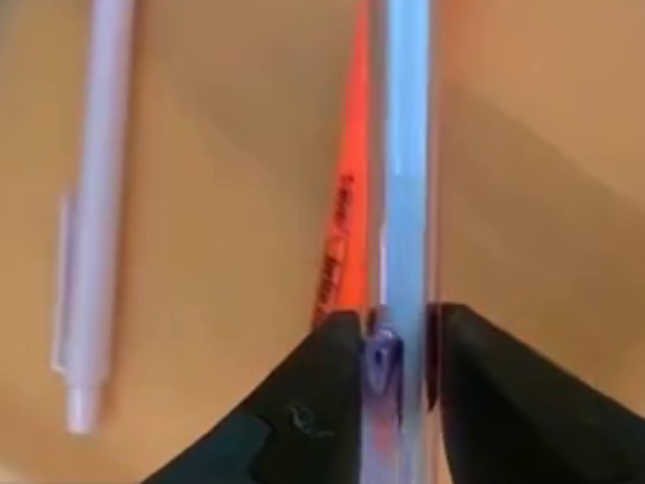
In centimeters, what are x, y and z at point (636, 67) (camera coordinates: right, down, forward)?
(6.1, -3.4, 14.2)

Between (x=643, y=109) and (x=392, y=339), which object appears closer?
(x=392, y=339)

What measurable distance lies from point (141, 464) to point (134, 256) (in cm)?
4.5

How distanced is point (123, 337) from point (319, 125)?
0.208ft

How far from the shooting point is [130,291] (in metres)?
0.165

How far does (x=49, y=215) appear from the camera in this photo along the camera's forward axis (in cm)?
17.0

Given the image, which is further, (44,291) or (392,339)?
(44,291)

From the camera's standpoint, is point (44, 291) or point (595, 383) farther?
point (44, 291)

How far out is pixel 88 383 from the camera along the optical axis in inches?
6.38

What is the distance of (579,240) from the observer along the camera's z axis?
0.144 meters

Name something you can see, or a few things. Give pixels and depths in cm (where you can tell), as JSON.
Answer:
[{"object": "clear lilac pen", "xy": [399, 65]}, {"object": "pale pink pen", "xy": [97, 134], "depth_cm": 16.3}]

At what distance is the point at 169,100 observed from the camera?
16.4cm

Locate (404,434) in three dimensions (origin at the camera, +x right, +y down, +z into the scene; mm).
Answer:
(11, 26, 102)

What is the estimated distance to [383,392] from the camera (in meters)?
0.100

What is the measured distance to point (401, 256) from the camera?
101 mm

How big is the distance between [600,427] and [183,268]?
109 mm

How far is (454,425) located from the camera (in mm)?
93

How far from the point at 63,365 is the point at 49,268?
2.2 centimetres
